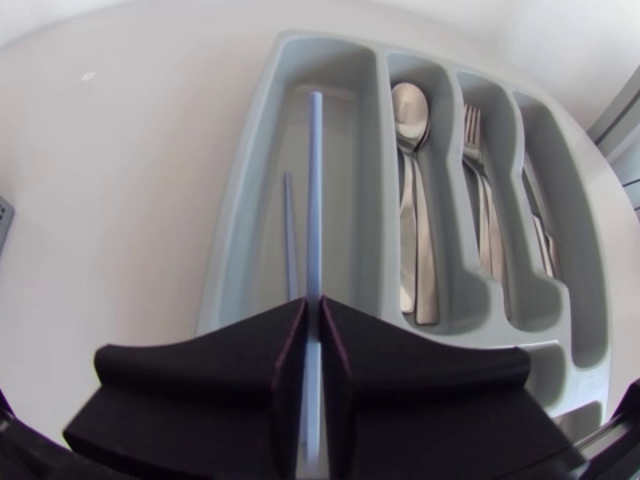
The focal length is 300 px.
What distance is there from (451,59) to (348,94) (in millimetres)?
212

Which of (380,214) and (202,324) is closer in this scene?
(202,324)

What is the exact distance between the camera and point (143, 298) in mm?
171

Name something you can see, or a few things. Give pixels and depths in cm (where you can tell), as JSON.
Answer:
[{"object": "thin blue stick", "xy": [315, 174]}, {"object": "tray", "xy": [259, 159]}, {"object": "organizer", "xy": [242, 200], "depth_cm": 15.3}]

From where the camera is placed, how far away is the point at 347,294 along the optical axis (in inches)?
7.24

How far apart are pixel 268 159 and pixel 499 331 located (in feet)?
0.620

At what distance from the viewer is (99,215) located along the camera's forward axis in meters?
0.190

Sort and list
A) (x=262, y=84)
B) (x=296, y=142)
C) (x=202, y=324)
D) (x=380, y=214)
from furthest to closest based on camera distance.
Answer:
1. (x=296, y=142)
2. (x=262, y=84)
3. (x=380, y=214)
4. (x=202, y=324)

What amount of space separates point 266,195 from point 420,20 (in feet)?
1.414

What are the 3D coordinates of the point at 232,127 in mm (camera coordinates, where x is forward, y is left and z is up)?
(237, 74, 95)

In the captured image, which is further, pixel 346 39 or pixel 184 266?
pixel 346 39

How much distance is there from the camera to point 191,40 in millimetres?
297

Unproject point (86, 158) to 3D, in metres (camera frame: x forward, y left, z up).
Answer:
(0.210, 0.216, 0.072)

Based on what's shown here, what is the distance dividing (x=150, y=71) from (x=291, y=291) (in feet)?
0.967

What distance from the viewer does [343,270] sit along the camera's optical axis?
0.191 meters

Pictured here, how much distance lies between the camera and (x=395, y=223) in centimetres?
15.4

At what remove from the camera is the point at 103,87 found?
0.252 m

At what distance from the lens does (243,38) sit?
0.303 meters
